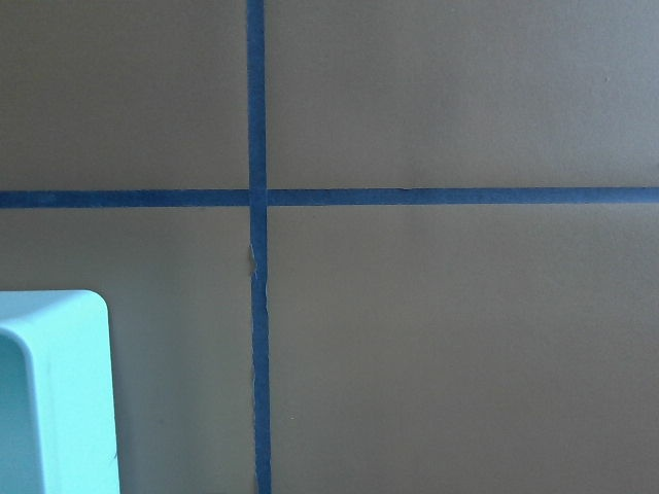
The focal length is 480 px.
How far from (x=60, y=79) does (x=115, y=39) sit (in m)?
0.04

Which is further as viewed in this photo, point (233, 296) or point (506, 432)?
point (506, 432)

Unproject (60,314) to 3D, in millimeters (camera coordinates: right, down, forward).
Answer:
(-126, 32, 221)

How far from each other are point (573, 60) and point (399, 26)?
0.361 feet

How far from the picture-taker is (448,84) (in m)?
0.29

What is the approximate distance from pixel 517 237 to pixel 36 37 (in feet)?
1.00

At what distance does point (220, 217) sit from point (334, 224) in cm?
6.8

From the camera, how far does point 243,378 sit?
11.67 inches

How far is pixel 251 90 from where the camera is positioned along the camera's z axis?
0.905 ft

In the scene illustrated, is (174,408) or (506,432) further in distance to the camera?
(506,432)

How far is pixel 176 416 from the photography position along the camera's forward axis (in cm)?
29.5

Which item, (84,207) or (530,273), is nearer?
(84,207)

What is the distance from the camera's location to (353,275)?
295 millimetres

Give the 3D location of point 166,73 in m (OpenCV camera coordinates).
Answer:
(-0.093, -0.098, 0.270)

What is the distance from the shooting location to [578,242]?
1.003 ft

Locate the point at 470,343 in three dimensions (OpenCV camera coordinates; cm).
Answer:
(9.0, 6.3, 30.7)

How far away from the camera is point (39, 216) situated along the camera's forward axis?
273 mm

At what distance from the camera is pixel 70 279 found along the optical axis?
0.28 m

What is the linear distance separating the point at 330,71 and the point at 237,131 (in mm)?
64

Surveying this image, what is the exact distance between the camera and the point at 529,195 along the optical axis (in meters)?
0.30

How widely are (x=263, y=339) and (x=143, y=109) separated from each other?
0.499 ft
